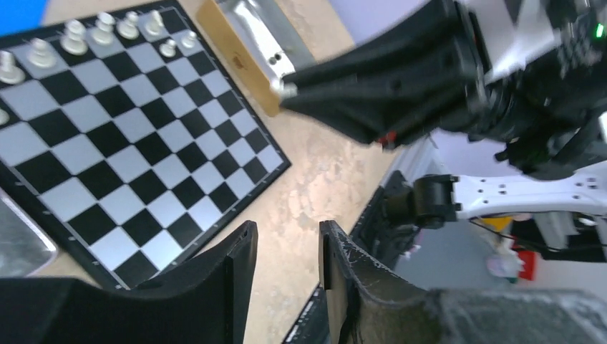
Operator: Which of the board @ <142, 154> and the white pawn @ <127, 25> is closer to the fingertips?
Options: the board | the white pawn
Robot: the board
